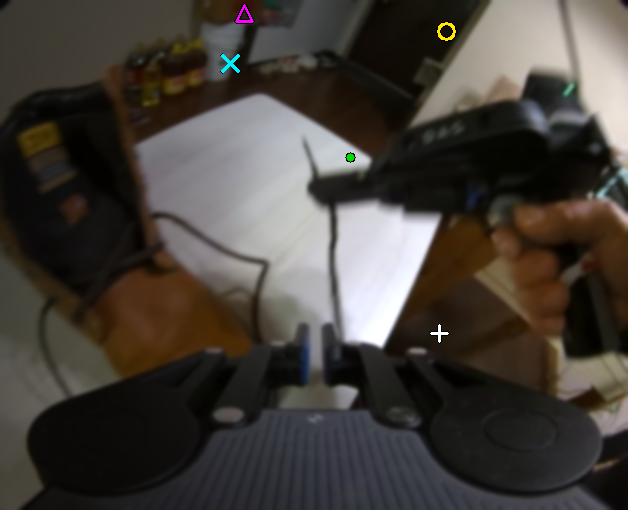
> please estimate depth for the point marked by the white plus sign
Roughly 4.1 feet.
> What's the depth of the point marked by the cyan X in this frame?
Roughly 5.6 feet.
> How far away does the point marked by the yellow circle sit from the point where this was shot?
Roughly 7.3 feet.
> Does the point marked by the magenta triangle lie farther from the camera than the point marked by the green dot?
Yes.
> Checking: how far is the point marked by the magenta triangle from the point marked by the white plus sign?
Roughly 7.4 feet.
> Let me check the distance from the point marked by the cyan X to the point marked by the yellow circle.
Roughly 7.7 feet.
